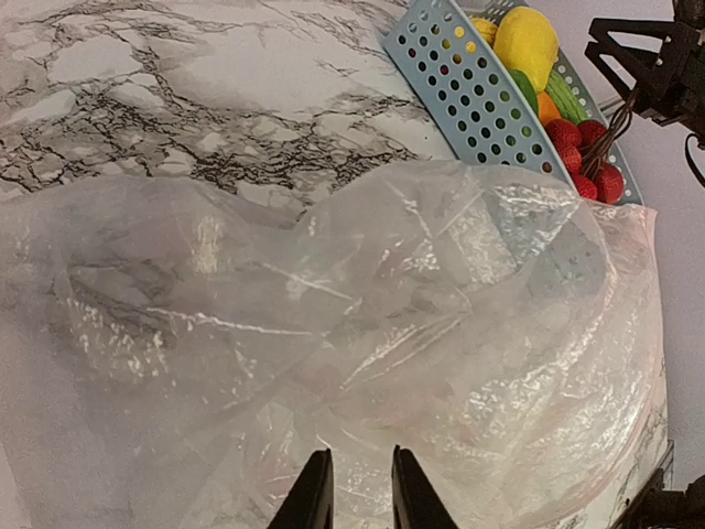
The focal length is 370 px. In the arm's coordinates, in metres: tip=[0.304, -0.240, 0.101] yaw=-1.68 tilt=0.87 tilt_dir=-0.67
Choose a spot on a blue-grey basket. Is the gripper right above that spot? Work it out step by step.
Blue-grey basket: pixel (480, 110)
Going straight down, the gripper lands at: (263, 426)
Offset right in the picture ≈ 0.133 m
Offset up in the picture ≈ 0.211 m
Picture right, in the arm's axes = (cos(yaw), sin(yaw)) = (cos(-1.68), sin(-1.68)) = (-0.109, -0.994)
Picture up, in the arm's axes = (-sin(yaw), cos(yaw)) = (0.994, -0.109)
Move = offset right × picture right + offset up × picture up = 0.133 × (-0.109, -0.994) + 0.211 × (0.994, -0.109) = (0.195, -0.155) m
Target = tip + move = (0.304, -0.240) + (0.195, -0.155) = (0.499, -0.395) m
Distance to move = √(0.195² + (-0.155)²) = 0.249 m
Lined up (within 0.02 m)? 0.249 ≥ 0.02, so no
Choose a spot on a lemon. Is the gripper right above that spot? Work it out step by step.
Lemon: pixel (527, 39)
Going straight down, the gripper lands at: (263, 426)
Offset right in the picture ≈ 0.176 m
Offset up in the picture ≈ 0.294 m
Picture right, in the arm's axes = (cos(yaw), sin(yaw)) = (cos(-1.68), sin(-1.68)) = (-0.109, -0.994)
Picture up, in the arm's axes = (-sin(yaw), cos(yaw)) = (0.994, -0.109)
Move = offset right × picture right + offset up × picture up = 0.176 × (-0.109, -0.994) + 0.294 × (0.994, -0.109) = (0.273, -0.207) m
Target = tip + move = (0.304, -0.240) + (0.273, -0.207) = (0.577, -0.447) m
Distance to move = √(0.273² + (-0.207)²) = 0.343 m
Lined up (within 0.02 m)? 0.343 ≥ 0.02, so no
